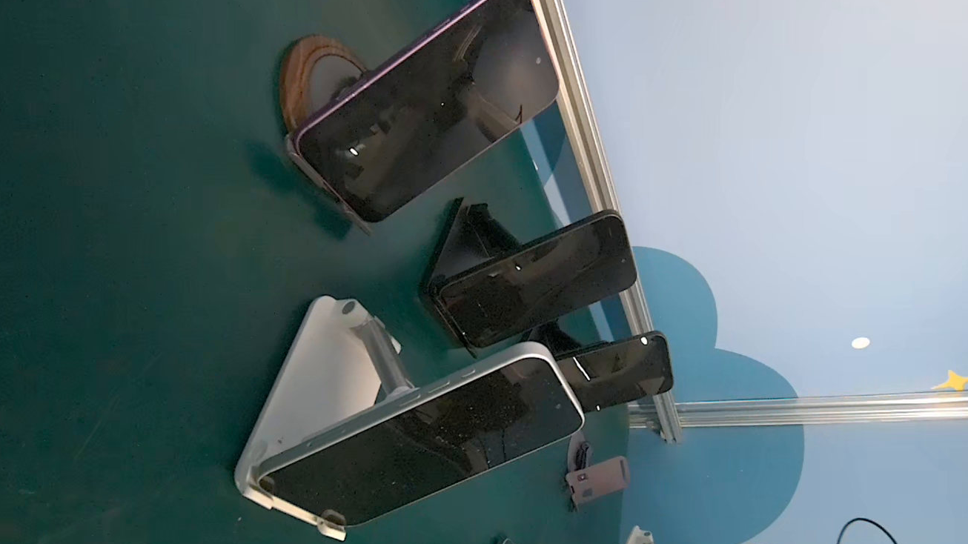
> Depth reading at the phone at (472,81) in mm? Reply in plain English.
Roughly 264 mm from the viewpoint.
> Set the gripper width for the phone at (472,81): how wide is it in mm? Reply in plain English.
Maybe 66 mm.
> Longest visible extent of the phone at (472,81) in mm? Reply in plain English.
That's around 144 mm.
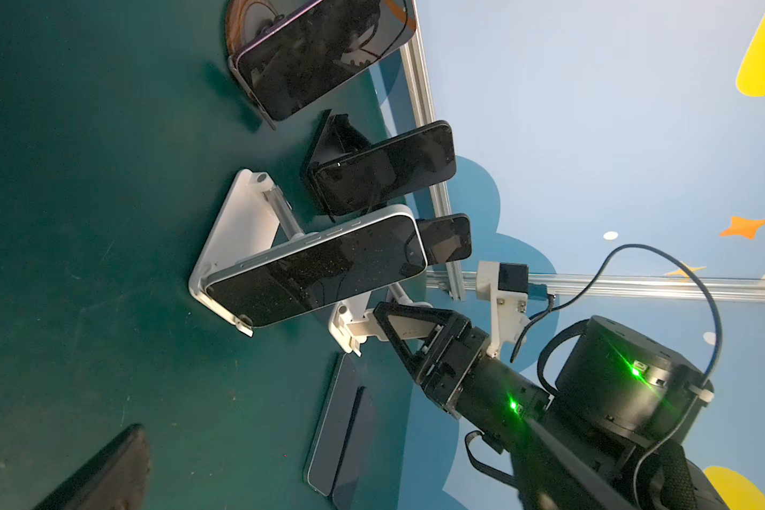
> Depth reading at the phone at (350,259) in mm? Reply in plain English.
Roughly 238 mm from the viewpoint.
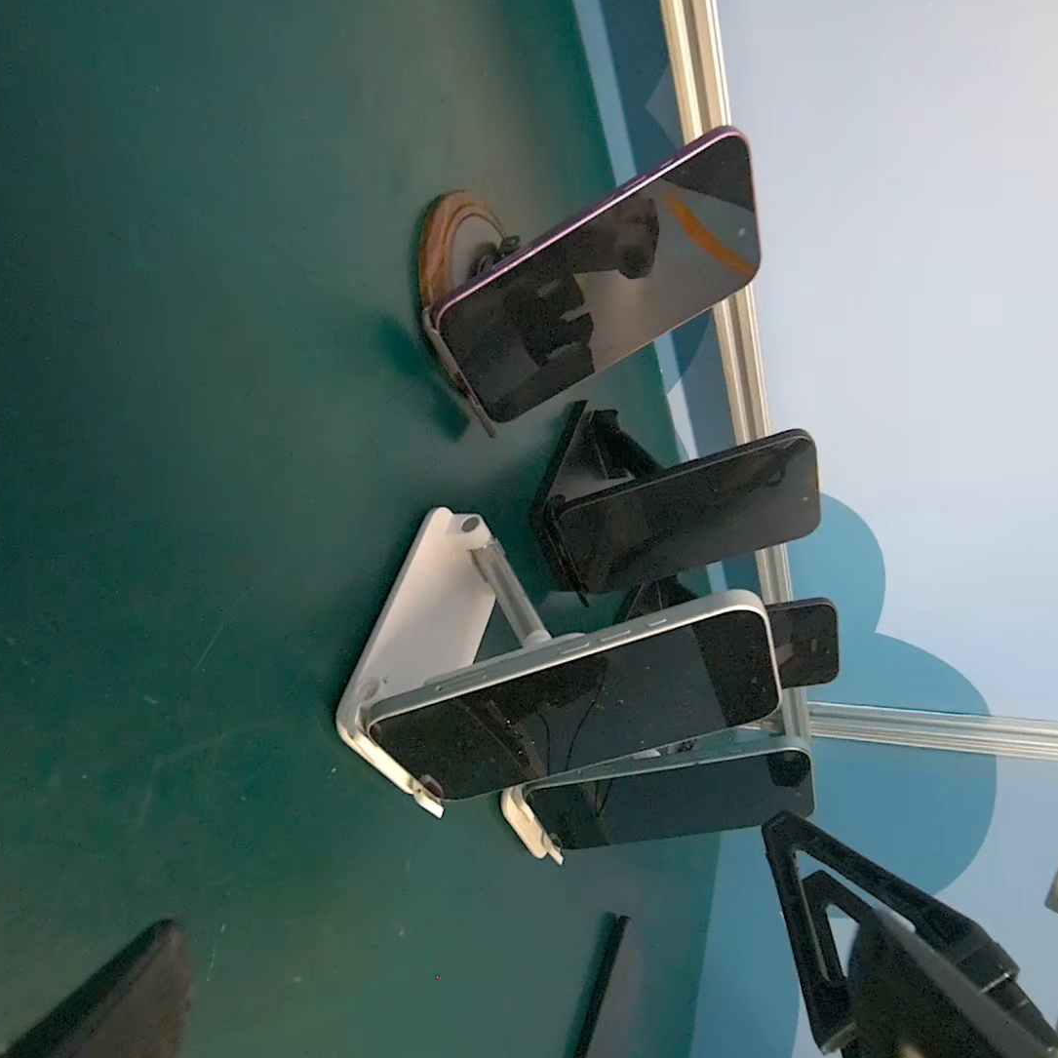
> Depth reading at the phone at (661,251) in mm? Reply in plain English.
Roughly 272 mm from the viewpoint.
